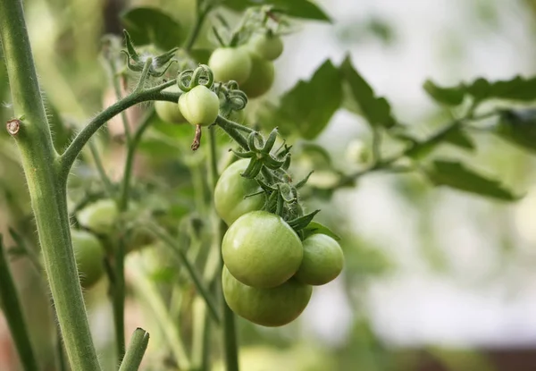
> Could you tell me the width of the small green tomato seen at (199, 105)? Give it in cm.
2.3 cm
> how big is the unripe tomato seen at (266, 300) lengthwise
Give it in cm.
4.9 cm
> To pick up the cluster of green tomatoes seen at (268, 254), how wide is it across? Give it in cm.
6.5 cm
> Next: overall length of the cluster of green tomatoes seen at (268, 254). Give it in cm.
9.3 cm
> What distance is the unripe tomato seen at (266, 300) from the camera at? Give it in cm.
55.4 cm
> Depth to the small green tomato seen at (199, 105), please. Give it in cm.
51.1 cm
